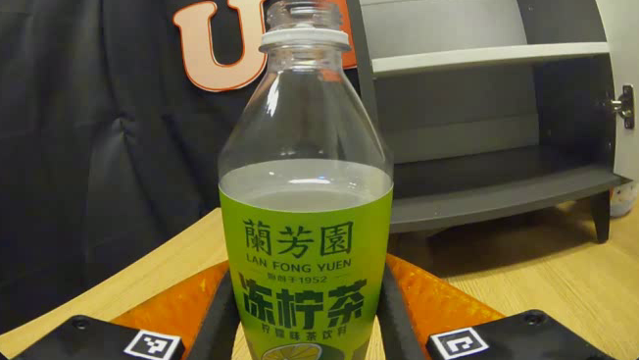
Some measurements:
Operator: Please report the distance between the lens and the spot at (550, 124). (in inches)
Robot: approximately 18.4 inches
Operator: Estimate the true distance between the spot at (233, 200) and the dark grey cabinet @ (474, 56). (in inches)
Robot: approximately 12.2 inches
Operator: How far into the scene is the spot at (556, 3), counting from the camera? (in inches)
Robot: approximately 13.2 inches
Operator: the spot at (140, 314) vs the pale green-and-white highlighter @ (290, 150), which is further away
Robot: no pale green-and-white highlighter visible
